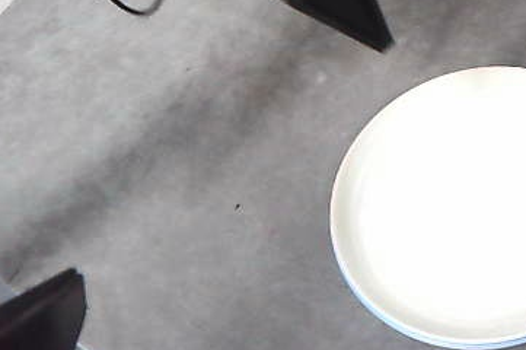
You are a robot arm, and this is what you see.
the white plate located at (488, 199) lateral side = right
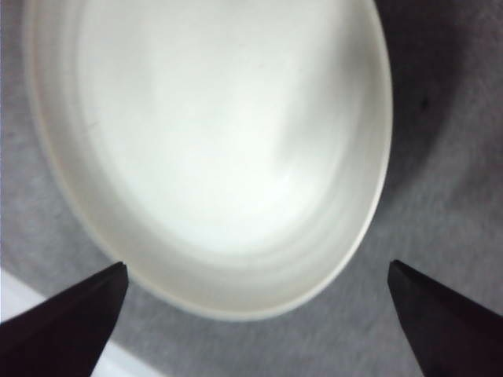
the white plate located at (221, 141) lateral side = left
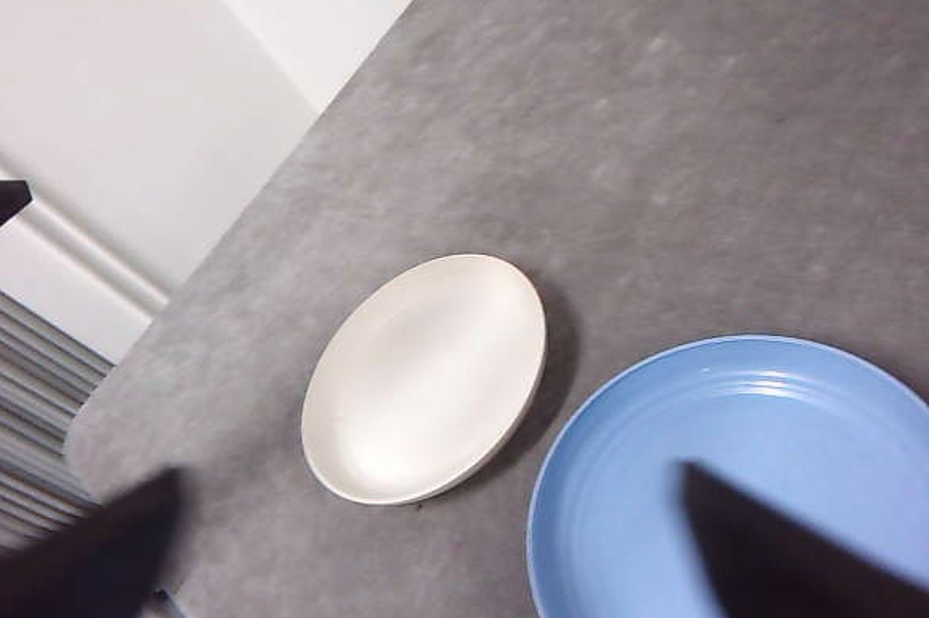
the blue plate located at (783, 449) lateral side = right
